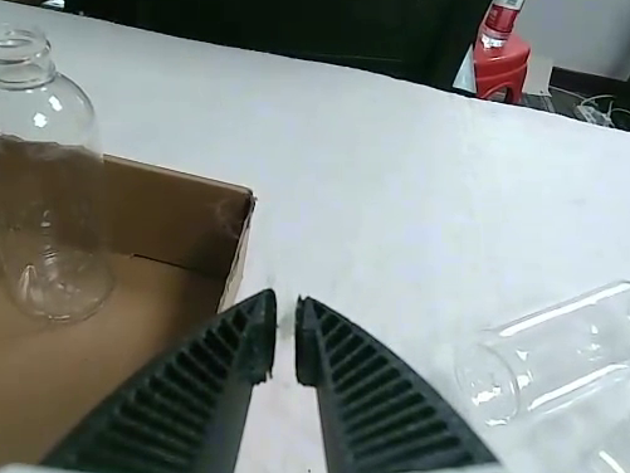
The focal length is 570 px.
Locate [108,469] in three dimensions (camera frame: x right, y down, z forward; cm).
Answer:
(-3.0, 3.4, 8.3)

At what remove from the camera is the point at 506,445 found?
23.2cm

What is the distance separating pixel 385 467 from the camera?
8.5 centimetres

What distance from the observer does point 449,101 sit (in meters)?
0.464

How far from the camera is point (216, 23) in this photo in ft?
1.902

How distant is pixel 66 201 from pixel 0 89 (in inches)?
1.82

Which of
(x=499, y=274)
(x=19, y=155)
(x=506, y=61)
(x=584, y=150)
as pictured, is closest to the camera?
(x=19, y=155)

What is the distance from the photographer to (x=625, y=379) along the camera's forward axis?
0.885 feet

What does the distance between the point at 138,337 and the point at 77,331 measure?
2.5 centimetres

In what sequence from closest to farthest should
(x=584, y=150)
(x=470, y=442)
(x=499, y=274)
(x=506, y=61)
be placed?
(x=470, y=442) < (x=499, y=274) < (x=584, y=150) < (x=506, y=61)

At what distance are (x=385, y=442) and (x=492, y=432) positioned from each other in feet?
0.542

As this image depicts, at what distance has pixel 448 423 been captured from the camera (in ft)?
0.309

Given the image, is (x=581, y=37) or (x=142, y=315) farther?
(x=581, y=37)

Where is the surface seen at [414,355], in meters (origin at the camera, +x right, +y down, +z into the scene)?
(0.046, 0.054, 0.259)

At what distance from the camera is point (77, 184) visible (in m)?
0.208

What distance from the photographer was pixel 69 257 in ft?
0.742

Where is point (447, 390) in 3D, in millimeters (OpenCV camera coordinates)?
(58, 67, 247)

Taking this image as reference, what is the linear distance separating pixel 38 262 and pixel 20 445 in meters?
0.067

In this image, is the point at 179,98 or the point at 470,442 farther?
the point at 179,98

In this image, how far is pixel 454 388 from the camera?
0.817ft

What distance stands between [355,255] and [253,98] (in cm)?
17.3

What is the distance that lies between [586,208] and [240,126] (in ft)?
0.779

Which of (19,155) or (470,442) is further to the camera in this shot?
(19,155)
